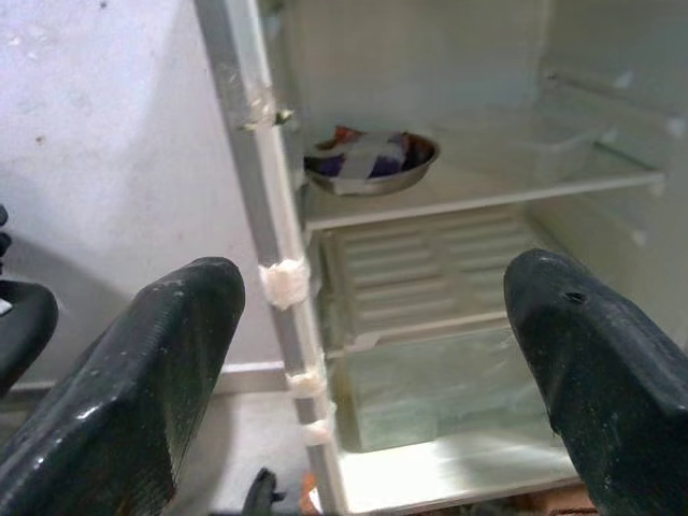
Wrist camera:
Q: When you look at this photo, can you tell me which of the two, the surface at (271, 490) or the surface at (492, 226), is positioned farther away from the camera that took it?
A: The surface at (271, 490)
Q: How far away from the viewer does the metal bowl located at (370, 161) sit?
A: 49.6 centimetres
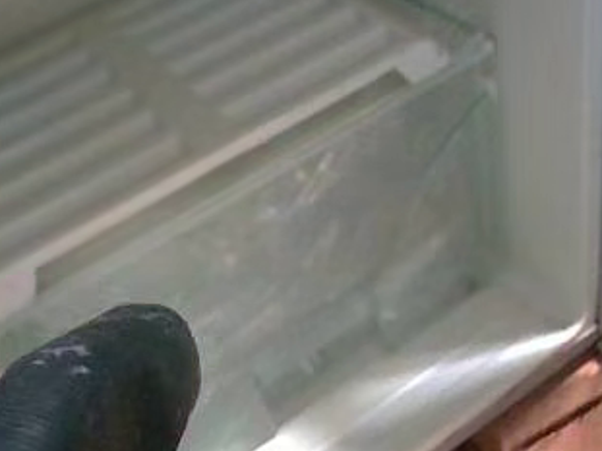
Q: When you look at this photo, can you tell me which of the two, the surface at (198, 376) or the surface at (64, 99), is positioned farther away from the camera that took it?
A: The surface at (64, 99)
Q: How far away from the viewer does the surface at (473, 283) sit?
A: 65.1 centimetres
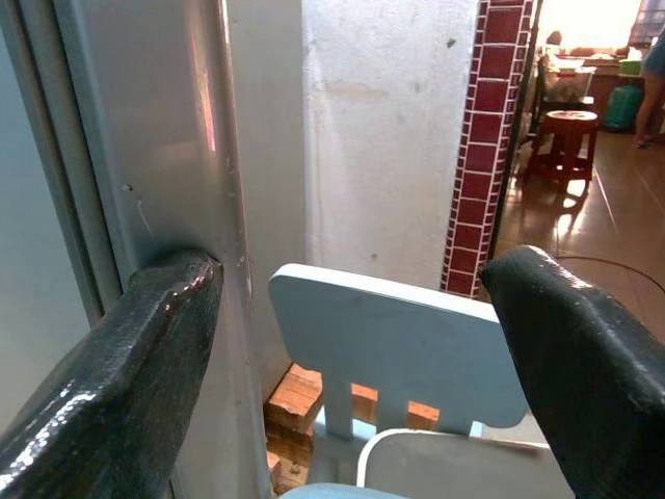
Q: When you look at this photo, can you tell me which of the two, the light blue chair located at (400, 343) or the surface at (132, 285), is positioned farther away from the camera that took it?
A: The light blue chair located at (400, 343)
Q: How far away from the viewer does the surface at (313, 183) sit?
A: 91.8 centimetres
